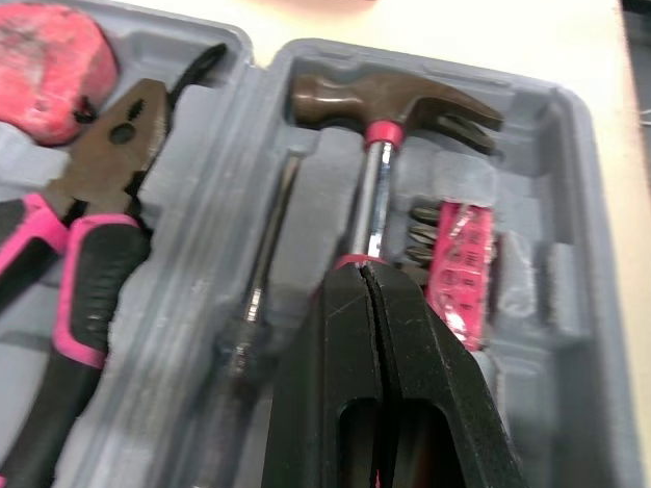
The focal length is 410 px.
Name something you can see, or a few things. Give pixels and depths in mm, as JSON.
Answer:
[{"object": "head-heavy hammer", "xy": [379, 151], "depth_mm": 140}]

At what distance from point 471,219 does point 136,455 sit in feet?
0.366

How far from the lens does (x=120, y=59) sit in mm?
160

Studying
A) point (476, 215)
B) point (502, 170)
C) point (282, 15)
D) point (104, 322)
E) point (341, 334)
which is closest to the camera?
point (341, 334)

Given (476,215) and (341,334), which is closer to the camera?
(341,334)

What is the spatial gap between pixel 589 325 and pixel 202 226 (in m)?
0.116

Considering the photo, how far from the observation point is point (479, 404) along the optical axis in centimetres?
5.8

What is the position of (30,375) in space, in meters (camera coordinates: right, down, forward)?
(-0.077, 0.034, 0.105)

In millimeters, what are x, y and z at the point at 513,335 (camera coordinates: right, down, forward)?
(55, 27, 119)

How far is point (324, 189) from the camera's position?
133 mm

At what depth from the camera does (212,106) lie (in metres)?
0.145

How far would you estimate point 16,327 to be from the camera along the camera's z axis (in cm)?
11.1

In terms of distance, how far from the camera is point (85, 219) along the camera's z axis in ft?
0.387

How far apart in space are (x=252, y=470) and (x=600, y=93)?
0.706 ft

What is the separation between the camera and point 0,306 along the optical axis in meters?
0.113

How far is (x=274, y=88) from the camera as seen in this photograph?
14.7 cm

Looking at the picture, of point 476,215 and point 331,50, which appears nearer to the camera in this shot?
point 476,215

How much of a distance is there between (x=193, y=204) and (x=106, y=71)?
0.074m
